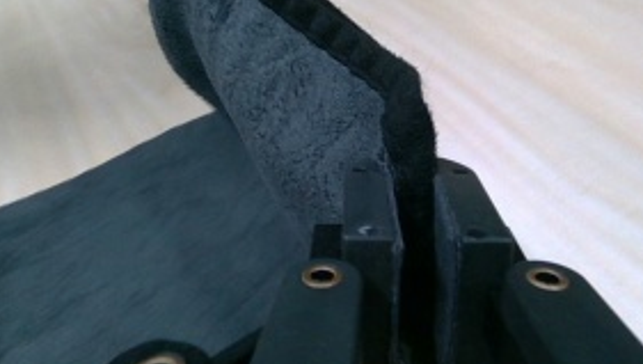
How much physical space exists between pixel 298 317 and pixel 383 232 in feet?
0.063

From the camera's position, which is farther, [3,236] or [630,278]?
[3,236]

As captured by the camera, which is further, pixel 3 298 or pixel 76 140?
pixel 76 140

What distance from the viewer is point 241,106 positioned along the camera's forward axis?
0.144 meters

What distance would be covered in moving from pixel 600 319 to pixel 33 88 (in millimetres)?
347

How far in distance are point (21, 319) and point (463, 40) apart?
0.843 ft

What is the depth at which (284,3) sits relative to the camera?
0.123m

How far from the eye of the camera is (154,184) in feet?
0.792

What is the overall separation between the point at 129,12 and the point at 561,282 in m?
0.367

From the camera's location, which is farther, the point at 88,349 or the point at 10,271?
the point at 10,271

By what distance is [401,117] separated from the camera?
95mm

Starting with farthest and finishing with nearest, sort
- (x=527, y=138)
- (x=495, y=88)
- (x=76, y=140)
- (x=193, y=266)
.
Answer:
(x=76, y=140), (x=495, y=88), (x=527, y=138), (x=193, y=266)

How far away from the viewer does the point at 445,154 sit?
0.234 meters

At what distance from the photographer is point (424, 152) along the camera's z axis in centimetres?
9.3

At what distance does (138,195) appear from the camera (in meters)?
0.239

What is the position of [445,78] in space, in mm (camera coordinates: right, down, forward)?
(68, -57, 266)

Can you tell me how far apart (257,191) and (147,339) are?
0.075m

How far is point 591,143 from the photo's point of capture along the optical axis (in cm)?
22.3

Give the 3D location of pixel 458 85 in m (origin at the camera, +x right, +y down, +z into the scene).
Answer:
(0.074, -0.052, 0.261)

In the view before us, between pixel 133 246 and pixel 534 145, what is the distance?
0.187 m

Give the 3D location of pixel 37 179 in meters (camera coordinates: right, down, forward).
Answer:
(-0.146, -0.002, 0.267)

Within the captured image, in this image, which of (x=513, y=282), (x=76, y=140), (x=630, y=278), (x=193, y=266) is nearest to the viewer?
(x=513, y=282)

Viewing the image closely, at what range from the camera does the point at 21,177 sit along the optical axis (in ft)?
0.886
